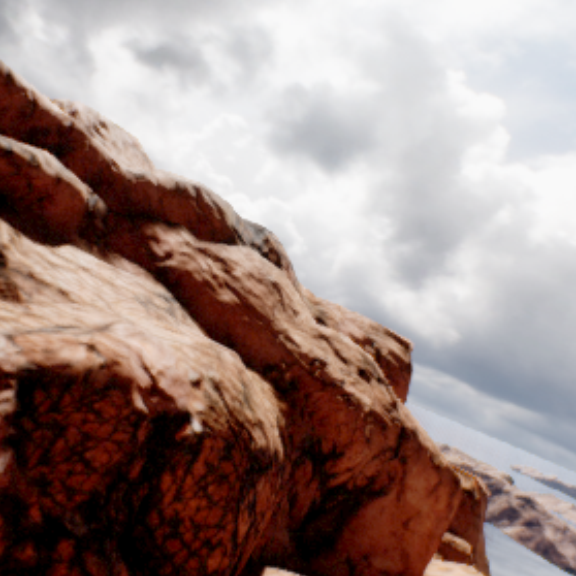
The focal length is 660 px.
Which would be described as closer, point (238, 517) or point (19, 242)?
point (238, 517)

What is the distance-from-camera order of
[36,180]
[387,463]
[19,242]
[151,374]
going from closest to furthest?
[151,374]
[19,242]
[36,180]
[387,463]

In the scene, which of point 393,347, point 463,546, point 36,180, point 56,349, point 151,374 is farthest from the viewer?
point 463,546

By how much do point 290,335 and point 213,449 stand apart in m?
14.2

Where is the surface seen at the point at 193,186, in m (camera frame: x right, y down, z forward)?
(-5.12, -5.40, 34.44)

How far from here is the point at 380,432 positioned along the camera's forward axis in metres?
33.7

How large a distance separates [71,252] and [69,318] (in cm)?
616

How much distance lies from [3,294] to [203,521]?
922 cm

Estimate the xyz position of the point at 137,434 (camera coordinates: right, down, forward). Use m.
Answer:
(-3.98, 3.79, 17.17)

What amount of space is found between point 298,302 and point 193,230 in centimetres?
725

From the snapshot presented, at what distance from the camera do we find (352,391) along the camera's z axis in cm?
3257

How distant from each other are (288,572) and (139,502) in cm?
927

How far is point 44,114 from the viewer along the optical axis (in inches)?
1120

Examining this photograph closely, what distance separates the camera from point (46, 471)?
15.8 m

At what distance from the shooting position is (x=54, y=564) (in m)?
15.1

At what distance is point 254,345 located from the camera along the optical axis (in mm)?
31181

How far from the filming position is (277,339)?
3208cm

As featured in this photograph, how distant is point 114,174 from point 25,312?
12714 mm

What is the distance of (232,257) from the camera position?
33925mm

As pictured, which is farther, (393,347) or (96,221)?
(393,347)

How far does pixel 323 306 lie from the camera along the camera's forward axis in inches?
1677

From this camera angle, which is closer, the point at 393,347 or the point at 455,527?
the point at 393,347

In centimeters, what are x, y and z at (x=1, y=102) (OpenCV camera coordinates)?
(-1226, -793, 2688)
